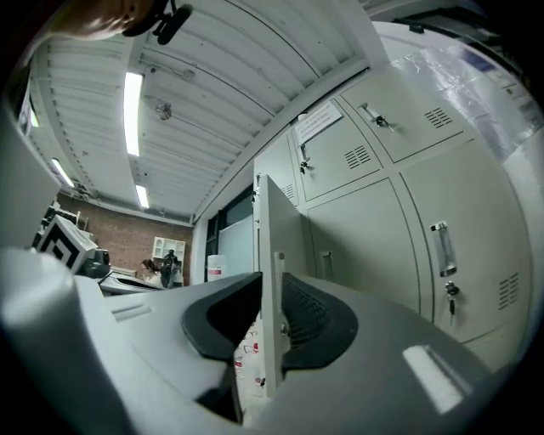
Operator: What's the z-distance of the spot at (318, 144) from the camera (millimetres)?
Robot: roughly 446 millimetres
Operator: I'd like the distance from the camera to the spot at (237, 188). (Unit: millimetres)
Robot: roughly 2436 millimetres
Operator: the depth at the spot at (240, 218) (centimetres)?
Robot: roughly 255.3 centimetres
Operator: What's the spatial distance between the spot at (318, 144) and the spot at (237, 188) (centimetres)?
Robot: roughly 217.7 centimetres
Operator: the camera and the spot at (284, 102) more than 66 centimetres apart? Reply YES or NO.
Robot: YES
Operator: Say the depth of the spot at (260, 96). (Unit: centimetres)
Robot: roughly 119.4 centimetres
